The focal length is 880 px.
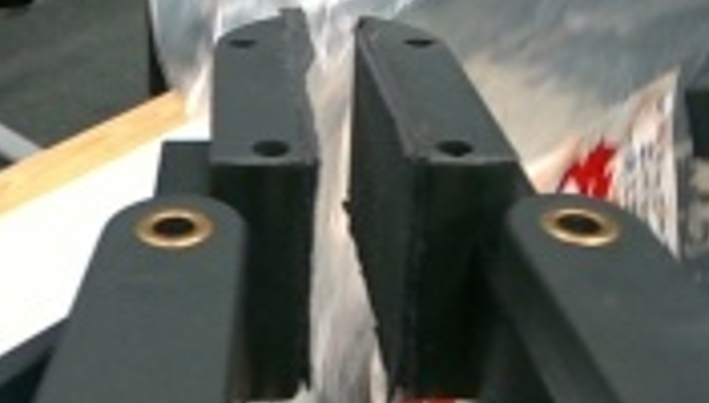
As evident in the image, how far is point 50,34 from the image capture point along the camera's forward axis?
244.0 centimetres

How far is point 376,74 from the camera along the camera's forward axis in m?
0.10

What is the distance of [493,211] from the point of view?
3.38 inches

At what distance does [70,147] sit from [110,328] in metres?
0.59

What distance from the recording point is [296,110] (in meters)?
0.09

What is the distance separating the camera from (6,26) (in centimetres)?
248.0

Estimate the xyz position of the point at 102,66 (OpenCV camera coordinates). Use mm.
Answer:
(-681, -363, 2283)

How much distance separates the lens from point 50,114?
2042mm

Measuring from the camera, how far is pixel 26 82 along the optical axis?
2171mm

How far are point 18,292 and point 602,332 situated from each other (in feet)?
1.50

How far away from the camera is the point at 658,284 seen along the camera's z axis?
0.231 feet

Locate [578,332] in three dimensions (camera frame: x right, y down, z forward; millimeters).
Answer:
(16, 9, 65)

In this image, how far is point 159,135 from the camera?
63.9 cm

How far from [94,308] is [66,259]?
46.1 centimetres

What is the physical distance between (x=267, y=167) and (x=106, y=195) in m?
0.50

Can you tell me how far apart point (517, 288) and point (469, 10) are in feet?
0.29

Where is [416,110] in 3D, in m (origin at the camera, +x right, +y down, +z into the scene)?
(0.006, -0.010, 0.093)
